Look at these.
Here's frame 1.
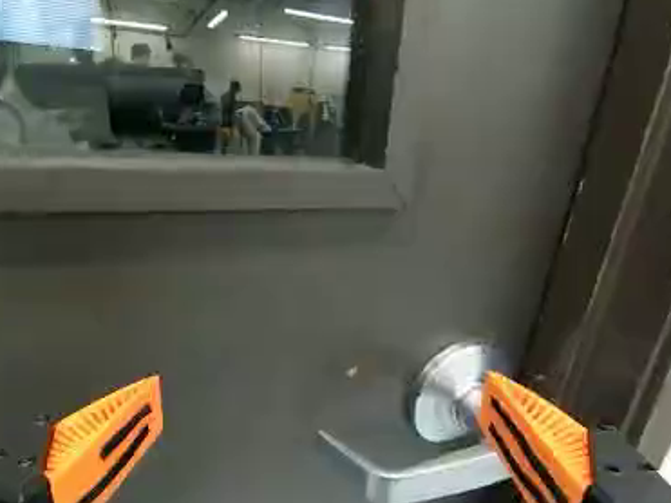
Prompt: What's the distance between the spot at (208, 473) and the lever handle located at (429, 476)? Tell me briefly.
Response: My estimate is 5.4 inches.

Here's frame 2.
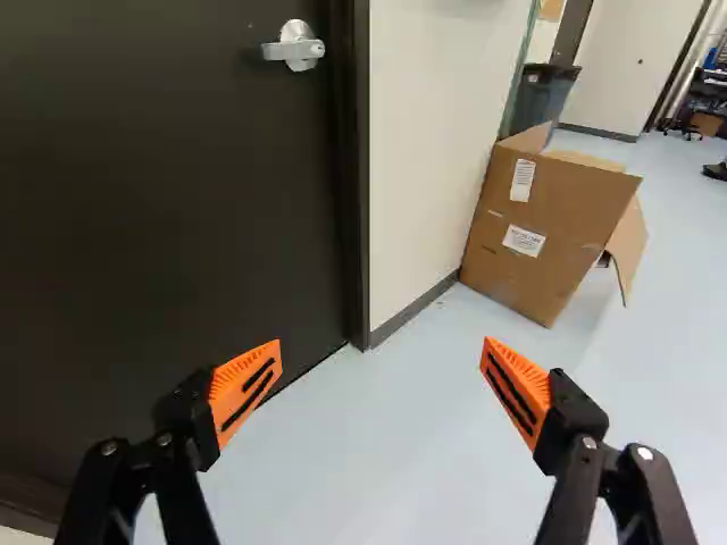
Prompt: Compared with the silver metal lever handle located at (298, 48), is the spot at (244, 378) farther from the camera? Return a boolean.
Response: False

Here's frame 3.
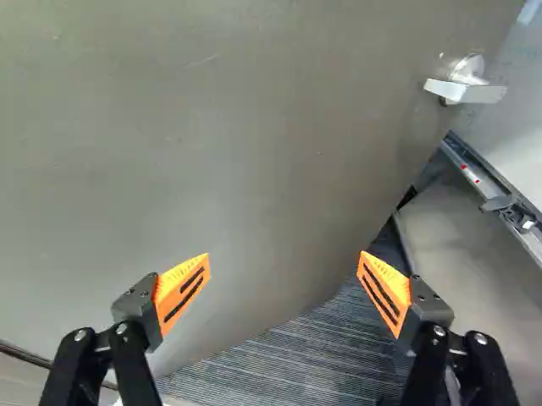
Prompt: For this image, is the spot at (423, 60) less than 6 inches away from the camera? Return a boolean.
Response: False

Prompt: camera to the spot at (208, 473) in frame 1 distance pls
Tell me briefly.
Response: Close to 10.2 inches.

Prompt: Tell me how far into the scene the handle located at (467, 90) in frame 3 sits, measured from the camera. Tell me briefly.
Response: It's roughly 10.9 inches from the lens.

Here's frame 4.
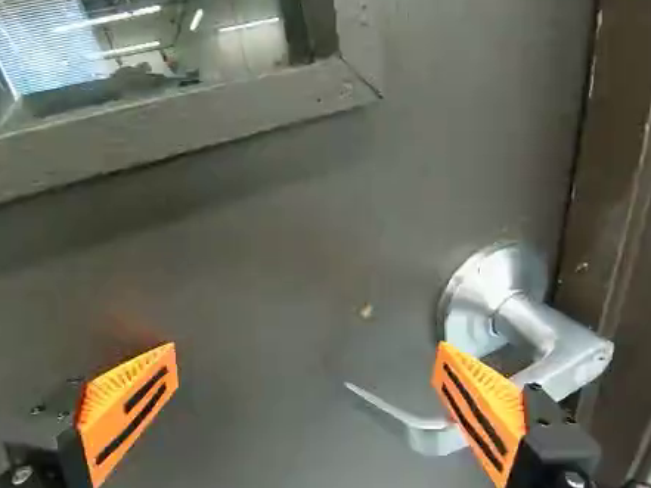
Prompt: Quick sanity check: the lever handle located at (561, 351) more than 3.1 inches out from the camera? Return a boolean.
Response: True

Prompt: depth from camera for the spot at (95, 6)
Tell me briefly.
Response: It's 4.8 inches away.

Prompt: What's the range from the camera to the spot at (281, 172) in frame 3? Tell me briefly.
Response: Roughly 12.8 inches.

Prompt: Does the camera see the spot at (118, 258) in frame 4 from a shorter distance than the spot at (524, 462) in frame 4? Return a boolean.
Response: False

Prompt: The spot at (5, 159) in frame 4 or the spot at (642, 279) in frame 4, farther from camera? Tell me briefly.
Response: The spot at (642, 279) in frame 4, it's more distant.

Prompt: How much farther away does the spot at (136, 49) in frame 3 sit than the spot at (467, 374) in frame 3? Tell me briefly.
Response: Just about 2.7 inches.

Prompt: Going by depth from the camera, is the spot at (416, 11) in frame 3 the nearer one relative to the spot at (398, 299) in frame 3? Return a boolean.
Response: False

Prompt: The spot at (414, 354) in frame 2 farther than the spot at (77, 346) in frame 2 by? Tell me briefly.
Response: It's 23.5 inches deeper.

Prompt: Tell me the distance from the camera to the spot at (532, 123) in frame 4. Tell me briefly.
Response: It's 8.5 inches away.

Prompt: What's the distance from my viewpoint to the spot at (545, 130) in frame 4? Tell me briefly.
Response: The depth is 8.7 inches.

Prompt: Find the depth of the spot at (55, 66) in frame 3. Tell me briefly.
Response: Close to 6.0 inches.

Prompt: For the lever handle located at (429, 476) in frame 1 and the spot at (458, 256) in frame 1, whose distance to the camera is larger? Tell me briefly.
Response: The spot at (458, 256) in frame 1 is deeper.

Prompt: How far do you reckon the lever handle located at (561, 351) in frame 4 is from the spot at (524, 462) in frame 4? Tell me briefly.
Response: Looks like 3.9 inches.

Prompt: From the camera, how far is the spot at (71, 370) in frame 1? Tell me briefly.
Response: About 8.2 inches.

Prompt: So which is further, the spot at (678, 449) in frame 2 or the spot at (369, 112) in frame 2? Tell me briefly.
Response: The farther one is the spot at (678, 449) in frame 2.

